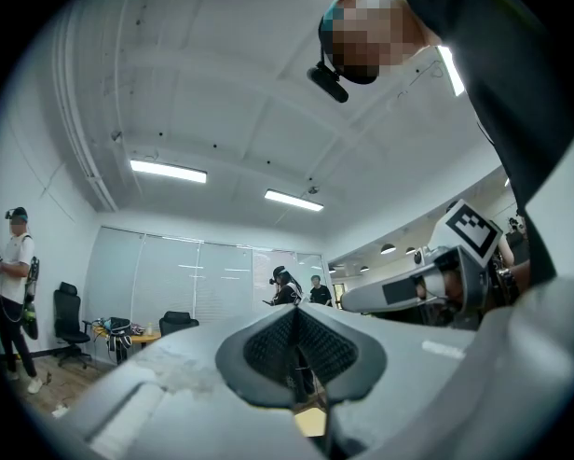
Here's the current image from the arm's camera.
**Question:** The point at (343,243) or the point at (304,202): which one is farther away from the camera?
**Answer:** point at (343,243)

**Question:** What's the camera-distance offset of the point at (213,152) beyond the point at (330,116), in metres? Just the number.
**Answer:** 0.39

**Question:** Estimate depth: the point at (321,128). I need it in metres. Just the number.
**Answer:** 2.06

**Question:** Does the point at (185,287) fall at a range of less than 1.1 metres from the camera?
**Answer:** no

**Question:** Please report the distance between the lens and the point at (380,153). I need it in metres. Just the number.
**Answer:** 2.34

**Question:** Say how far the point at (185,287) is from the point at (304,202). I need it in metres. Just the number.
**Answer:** 2.55

